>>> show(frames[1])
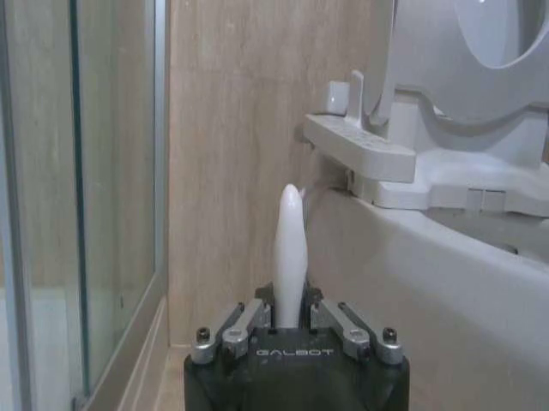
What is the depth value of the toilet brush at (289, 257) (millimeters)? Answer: It's 178mm away.
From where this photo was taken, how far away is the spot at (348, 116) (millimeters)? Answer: Looks like 567mm.
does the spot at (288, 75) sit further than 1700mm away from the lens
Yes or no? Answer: No.
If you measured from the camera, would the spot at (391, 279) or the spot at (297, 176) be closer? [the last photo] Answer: The nearer one is the spot at (391, 279).
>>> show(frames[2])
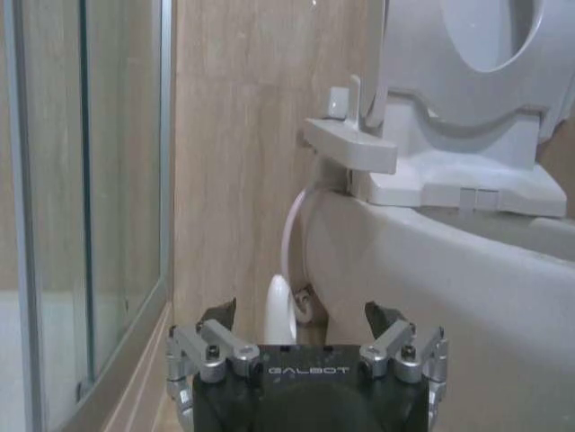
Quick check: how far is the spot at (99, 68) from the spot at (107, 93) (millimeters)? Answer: Straight line: 35mm.
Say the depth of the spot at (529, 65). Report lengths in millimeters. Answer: 528mm, roughly.
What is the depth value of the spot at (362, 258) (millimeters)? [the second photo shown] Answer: I'd estimate 469mm.
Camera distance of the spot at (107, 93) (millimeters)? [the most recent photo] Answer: Depth: 462mm.
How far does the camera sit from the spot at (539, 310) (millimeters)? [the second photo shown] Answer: Maybe 248mm.
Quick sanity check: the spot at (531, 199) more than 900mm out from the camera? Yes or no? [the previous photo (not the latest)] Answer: No.
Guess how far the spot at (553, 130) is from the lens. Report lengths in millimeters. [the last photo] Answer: Roughly 561mm from the viewpoint.
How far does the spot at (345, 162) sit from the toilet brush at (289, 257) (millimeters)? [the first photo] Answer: 207mm or so.
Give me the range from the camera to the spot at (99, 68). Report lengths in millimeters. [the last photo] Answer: It's about 433mm away.
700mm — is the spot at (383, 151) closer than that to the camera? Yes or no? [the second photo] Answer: Yes.
